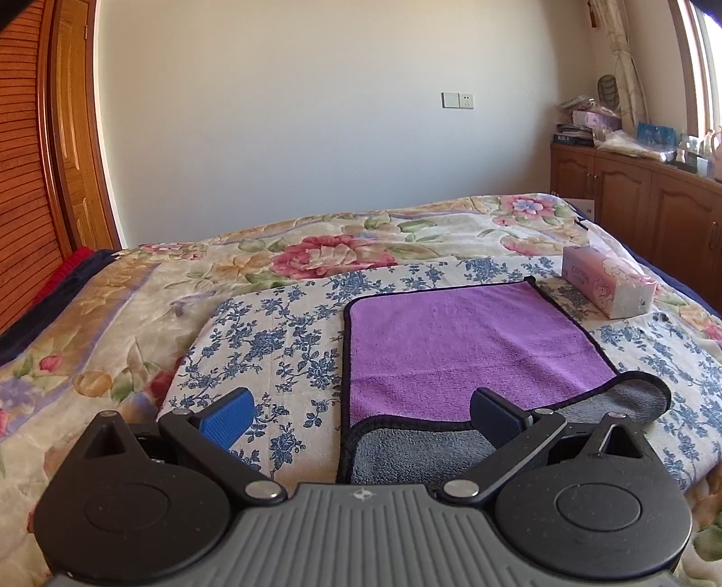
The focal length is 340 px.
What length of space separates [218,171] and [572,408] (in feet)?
5.751

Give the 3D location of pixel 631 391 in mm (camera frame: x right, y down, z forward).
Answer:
(242, 71, 230)

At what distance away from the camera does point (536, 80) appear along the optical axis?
1370 mm

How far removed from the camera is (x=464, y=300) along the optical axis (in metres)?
0.451

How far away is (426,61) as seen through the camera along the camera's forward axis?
1.323m

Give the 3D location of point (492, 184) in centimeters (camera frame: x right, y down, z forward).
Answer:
(69.9, -70.9, 167.2)

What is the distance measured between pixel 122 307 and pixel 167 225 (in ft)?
4.310

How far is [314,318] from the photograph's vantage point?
1.492ft

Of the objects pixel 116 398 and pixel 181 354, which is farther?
pixel 181 354

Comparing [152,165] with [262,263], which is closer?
[262,263]

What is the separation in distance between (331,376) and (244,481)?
280 millimetres

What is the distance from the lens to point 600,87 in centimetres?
131.8

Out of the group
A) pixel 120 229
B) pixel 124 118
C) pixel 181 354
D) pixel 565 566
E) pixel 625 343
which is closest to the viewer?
pixel 565 566

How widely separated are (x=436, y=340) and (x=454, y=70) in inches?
64.98

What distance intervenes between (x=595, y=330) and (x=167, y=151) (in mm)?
1892

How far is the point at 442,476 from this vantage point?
7.92 inches

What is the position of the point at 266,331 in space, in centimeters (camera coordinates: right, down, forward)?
(-13.2, 2.4, 43.2)

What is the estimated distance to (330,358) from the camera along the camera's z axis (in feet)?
1.215

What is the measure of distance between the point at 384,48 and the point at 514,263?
142.0cm

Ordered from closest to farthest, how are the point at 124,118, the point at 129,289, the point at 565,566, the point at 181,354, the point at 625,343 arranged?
the point at 565,566, the point at 625,343, the point at 181,354, the point at 129,289, the point at 124,118

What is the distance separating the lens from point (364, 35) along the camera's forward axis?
4.043ft

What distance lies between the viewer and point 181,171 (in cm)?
145.5

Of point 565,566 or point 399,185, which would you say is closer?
point 565,566
